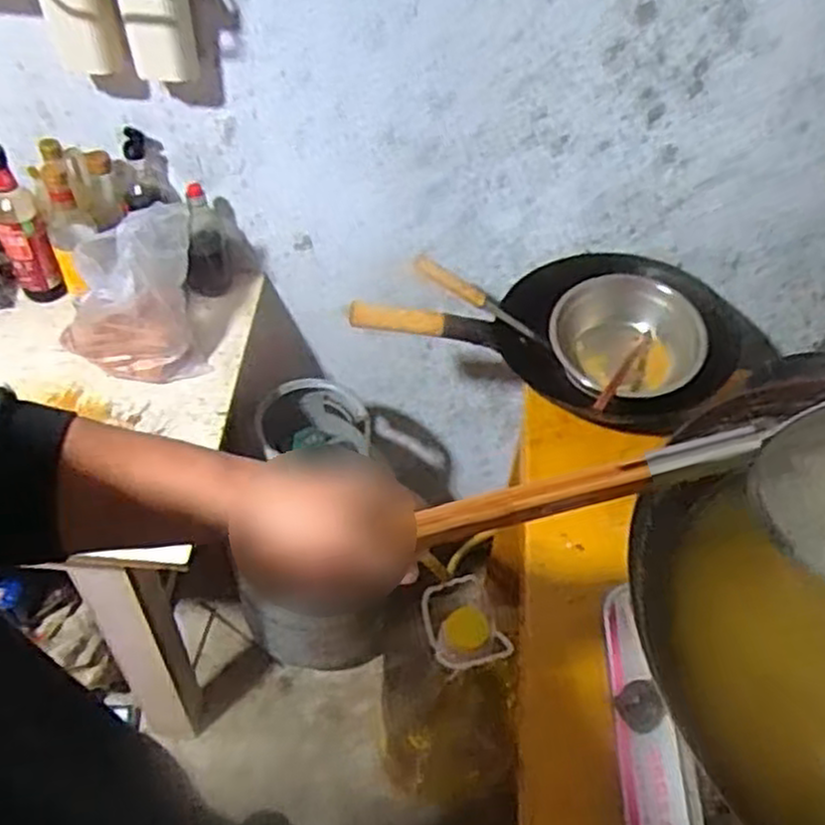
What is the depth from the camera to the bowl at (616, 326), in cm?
116.2
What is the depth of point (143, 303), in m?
1.034
